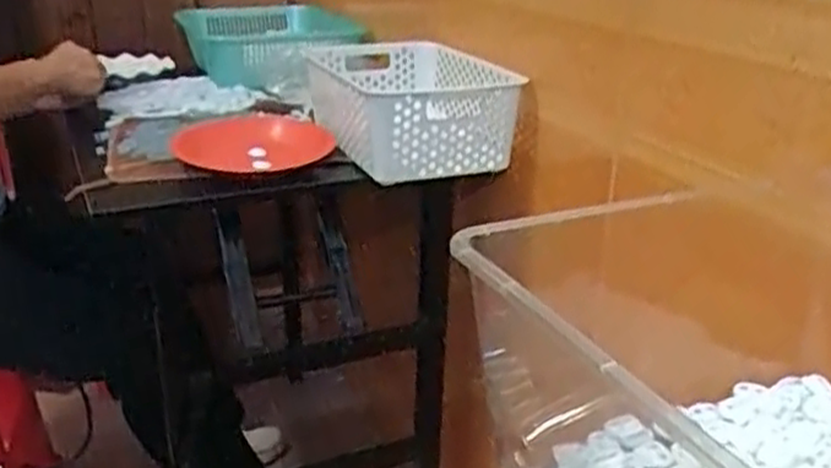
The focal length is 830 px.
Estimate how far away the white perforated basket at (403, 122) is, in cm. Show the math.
Opposite edges: (308, 92), (528, 80)
True span ≈ 28.9 cm
Apparent span = √((528 − 308)² + (92 − 80)²) = 220 px
Depth = focal length × true span ÷ apparent span = 830 × 28.9 ÷ 220 = 109.0 cm
